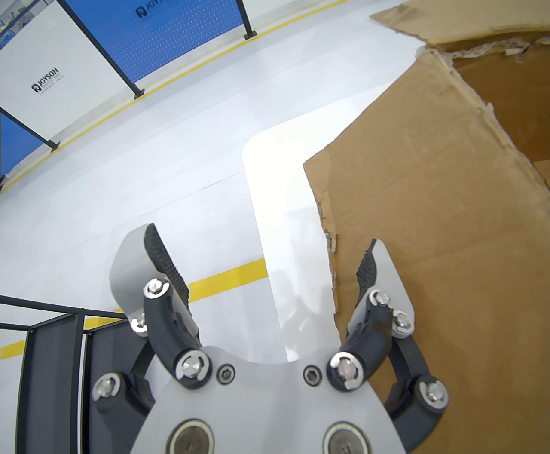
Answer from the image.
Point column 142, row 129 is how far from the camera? 188.3 centimetres.
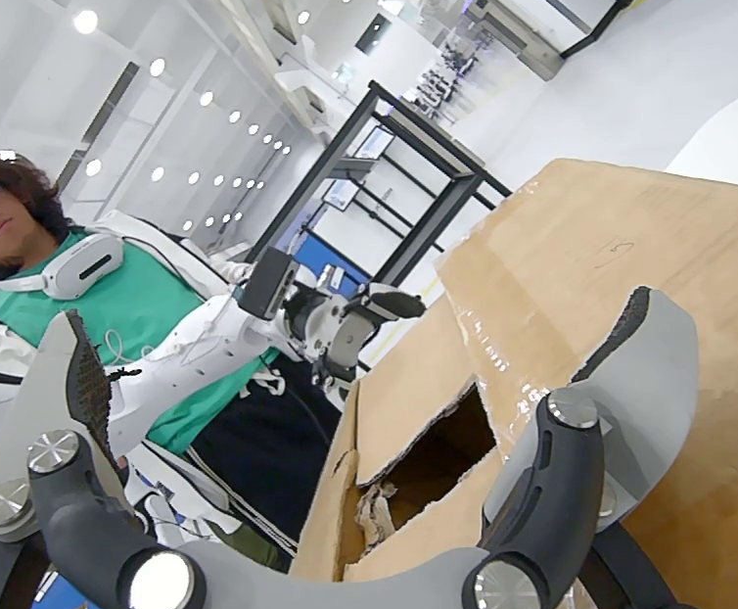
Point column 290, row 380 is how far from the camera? 88.9 centimetres.
